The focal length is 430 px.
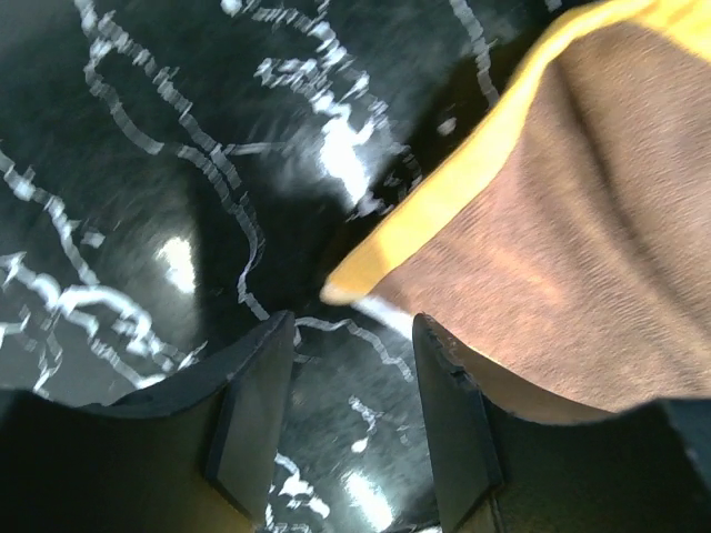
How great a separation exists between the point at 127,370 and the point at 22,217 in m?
0.057

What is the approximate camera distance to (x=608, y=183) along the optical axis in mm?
152

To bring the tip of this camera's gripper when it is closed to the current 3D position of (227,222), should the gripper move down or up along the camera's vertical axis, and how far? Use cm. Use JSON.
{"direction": "up", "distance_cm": 3.5}

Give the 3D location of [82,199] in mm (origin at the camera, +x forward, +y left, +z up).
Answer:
(128, 82, 21)

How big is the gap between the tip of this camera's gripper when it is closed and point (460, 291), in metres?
0.042

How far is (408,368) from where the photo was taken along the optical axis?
6.63 inches

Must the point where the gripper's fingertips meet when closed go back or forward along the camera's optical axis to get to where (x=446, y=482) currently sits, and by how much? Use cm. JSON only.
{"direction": "back", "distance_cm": 5.0}

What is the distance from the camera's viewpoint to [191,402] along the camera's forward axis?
72 millimetres

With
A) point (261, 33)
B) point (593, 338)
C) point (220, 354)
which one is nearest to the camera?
point (220, 354)

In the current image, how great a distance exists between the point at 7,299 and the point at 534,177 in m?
0.174

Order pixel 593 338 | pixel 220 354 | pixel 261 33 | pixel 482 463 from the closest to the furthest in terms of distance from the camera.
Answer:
1. pixel 482 463
2. pixel 220 354
3. pixel 261 33
4. pixel 593 338

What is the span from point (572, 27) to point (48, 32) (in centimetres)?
14.2

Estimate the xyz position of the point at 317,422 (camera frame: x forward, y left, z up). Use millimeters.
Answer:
(167, 15, -59)

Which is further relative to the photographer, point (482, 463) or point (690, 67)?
point (690, 67)

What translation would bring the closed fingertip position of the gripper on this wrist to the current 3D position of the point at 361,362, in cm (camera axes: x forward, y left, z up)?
(1.4, -0.4, -1.5)

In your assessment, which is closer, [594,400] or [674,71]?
[674,71]

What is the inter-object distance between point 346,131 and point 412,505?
6.24 inches

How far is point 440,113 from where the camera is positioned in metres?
0.144

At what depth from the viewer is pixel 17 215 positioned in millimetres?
126

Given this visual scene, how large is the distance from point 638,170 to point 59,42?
7.23 inches

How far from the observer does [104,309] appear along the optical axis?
13.8cm

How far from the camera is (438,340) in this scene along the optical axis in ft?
0.378

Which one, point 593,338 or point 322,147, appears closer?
point 322,147

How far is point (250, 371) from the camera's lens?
3.74 inches

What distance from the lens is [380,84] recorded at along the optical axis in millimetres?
137

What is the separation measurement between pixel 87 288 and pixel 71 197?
2.8cm

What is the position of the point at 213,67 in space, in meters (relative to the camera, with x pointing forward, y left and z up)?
(0.126, 0.042, 0.060)
